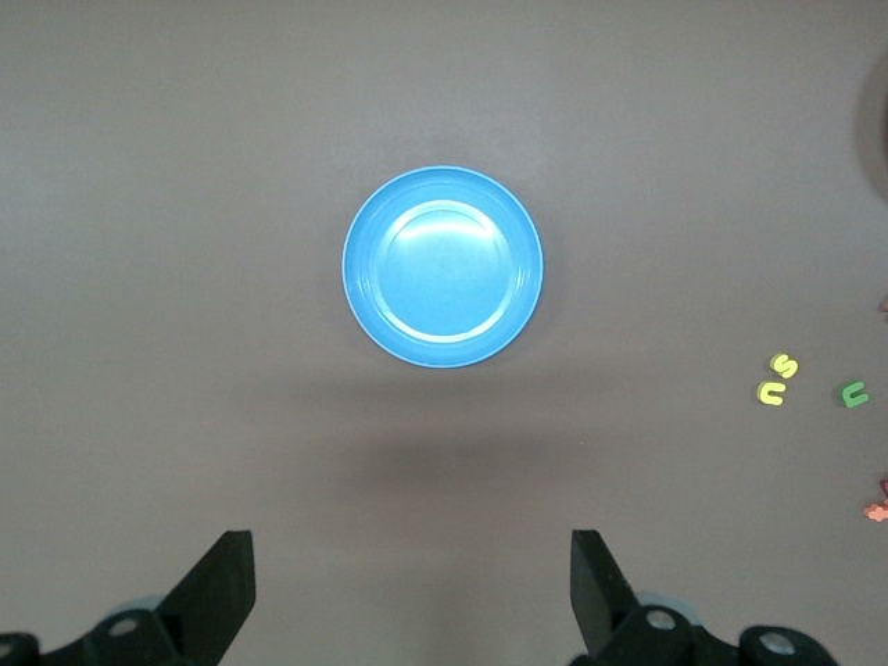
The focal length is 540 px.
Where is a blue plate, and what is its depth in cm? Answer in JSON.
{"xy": [441, 255], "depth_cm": 54.2}
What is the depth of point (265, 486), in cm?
59.2
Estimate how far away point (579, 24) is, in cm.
51.1
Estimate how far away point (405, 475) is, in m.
0.59
